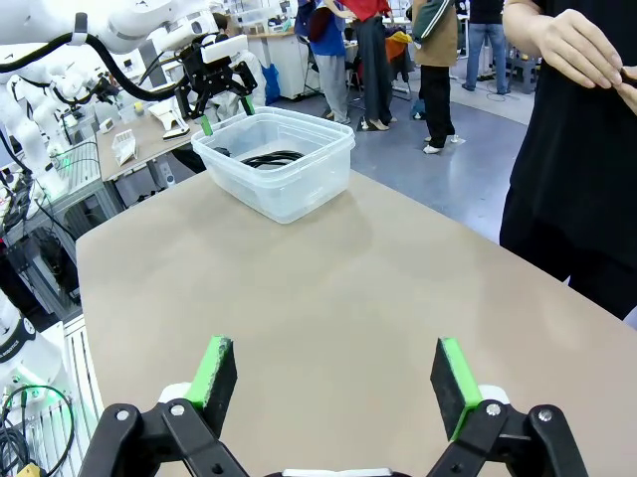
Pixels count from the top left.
[request] Is the spot at pixel (250, 179) farther from the camera than the spot at pixel (36, 242)?
[reply] No.
[request] Taking 30 cm as the threshold, is the bin seen at (299, 195) beyond it from the camera?
[reply] Yes.
[request] Tell me if the spot at pixel (103, 256) is beyond 40 cm from the camera.
[reply] Yes.
